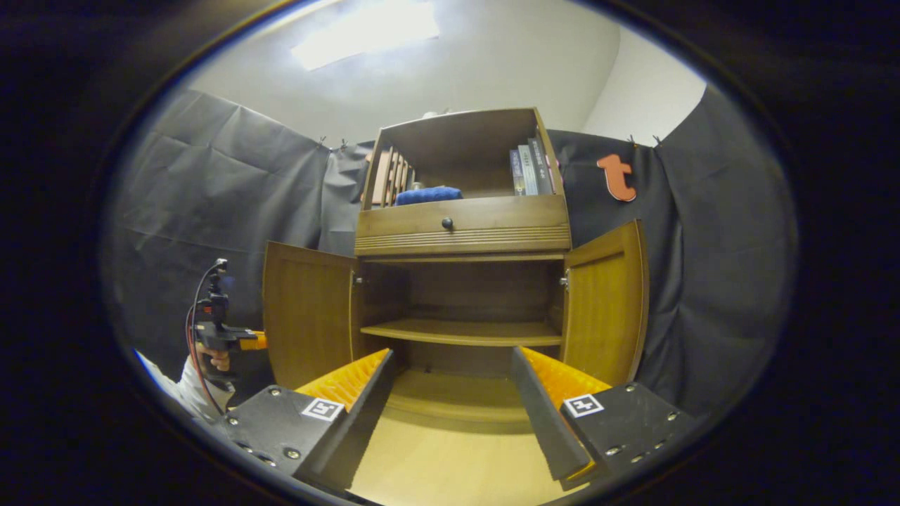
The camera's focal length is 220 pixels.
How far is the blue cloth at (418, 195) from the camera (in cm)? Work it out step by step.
True size: about 18.2 cm
Endpoints: (396, 198), (461, 191)
Apparent size = sqrt((461 - 396)^2 + (198 - 191)^2) = 65 px
Distance from the camera = focal length * true size / apparent size = 220 * 18.2 / 65 = 61.6 cm
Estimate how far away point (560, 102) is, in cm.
163.3
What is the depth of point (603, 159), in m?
0.848
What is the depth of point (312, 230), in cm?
83.1
